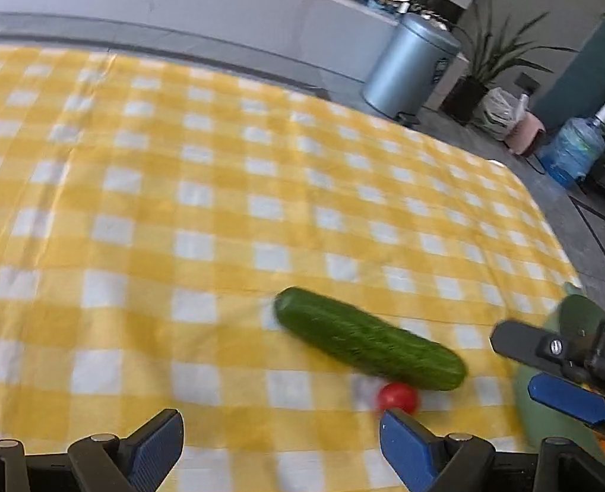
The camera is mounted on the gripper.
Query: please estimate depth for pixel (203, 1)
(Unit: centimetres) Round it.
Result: Close to 142 cm.
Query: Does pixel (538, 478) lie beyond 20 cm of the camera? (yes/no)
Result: No
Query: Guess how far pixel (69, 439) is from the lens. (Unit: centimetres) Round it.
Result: 20 cm.
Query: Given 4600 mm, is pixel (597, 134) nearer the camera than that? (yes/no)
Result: Yes
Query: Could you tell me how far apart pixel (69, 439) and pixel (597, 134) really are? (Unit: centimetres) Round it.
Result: approx 270 cm
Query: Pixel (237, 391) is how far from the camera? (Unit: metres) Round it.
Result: It's 0.26 m away.
